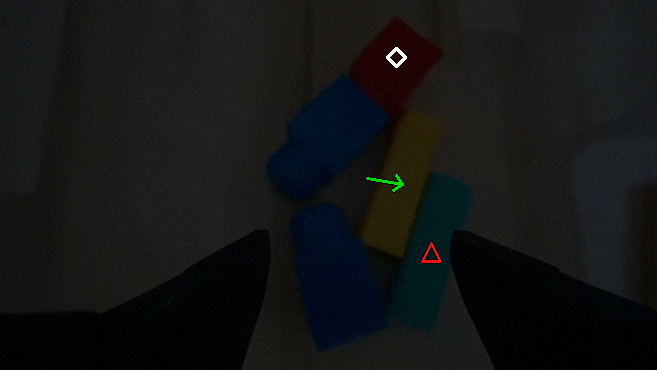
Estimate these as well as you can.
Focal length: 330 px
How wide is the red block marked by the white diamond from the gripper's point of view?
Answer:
3 cm
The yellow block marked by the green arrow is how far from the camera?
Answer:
17 cm
